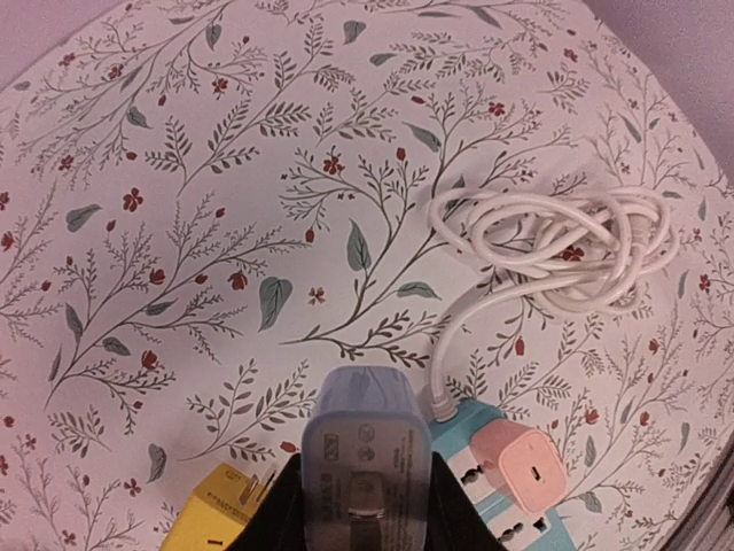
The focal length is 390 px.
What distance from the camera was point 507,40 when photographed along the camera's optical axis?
297 millimetres

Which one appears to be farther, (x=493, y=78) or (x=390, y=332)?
(x=493, y=78)

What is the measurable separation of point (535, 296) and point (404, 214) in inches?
3.98

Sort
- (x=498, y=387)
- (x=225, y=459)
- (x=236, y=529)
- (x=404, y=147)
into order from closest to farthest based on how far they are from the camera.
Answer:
(x=236, y=529), (x=225, y=459), (x=498, y=387), (x=404, y=147)

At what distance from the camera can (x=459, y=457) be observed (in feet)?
0.628

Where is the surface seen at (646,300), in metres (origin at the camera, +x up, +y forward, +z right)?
(-0.024, 0.254, 0.224)

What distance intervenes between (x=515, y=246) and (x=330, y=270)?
12.5 cm

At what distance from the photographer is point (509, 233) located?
0.834ft

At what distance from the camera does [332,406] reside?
0.079 m

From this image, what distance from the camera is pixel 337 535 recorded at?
7.3 centimetres

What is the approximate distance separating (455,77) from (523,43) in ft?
0.309

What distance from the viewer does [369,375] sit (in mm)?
106

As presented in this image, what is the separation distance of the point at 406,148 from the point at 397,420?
219 mm

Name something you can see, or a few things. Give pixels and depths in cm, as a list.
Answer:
- pale blue plug (365,431): 7.6 cm

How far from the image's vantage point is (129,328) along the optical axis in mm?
219

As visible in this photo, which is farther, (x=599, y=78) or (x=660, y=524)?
(x=599, y=78)

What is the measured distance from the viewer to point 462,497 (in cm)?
7.0

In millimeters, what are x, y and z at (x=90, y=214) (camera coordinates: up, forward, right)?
(40, 233, -197)
